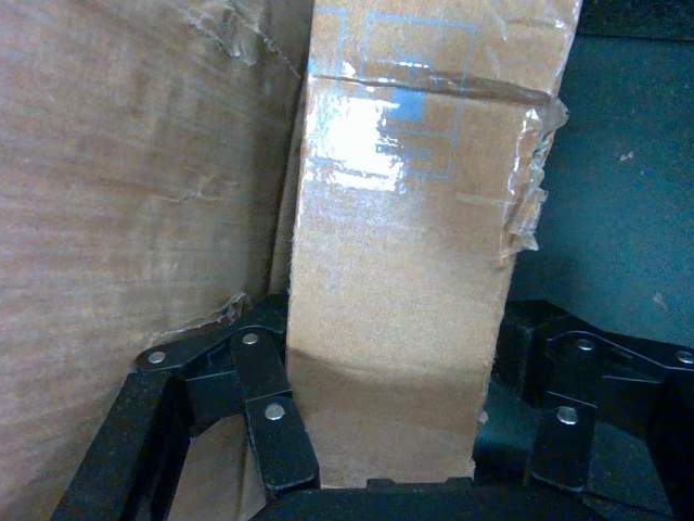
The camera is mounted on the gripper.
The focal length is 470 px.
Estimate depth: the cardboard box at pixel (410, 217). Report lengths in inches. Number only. 4.4
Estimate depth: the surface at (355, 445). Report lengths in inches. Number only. 4.9
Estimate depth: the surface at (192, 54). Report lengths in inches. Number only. 4.3
